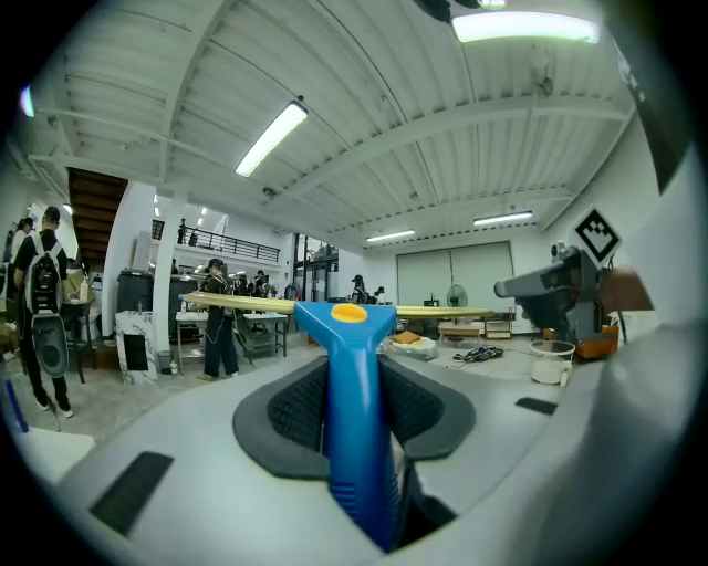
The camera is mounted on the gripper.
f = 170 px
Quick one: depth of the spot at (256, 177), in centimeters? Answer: 208.5 cm
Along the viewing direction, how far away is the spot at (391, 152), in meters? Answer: 1.759 m
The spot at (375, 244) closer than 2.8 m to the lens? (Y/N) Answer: N
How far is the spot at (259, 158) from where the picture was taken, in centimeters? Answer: 139.9 cm
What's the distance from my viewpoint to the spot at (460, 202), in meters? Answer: 2.654 m
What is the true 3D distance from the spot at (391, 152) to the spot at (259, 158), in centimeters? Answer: 153.6 cm
